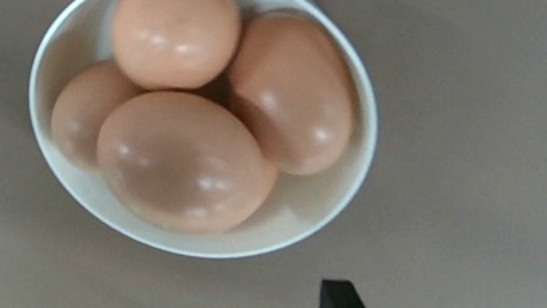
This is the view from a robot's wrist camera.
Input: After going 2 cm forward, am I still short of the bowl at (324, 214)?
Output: yes
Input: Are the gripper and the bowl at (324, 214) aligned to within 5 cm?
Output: no
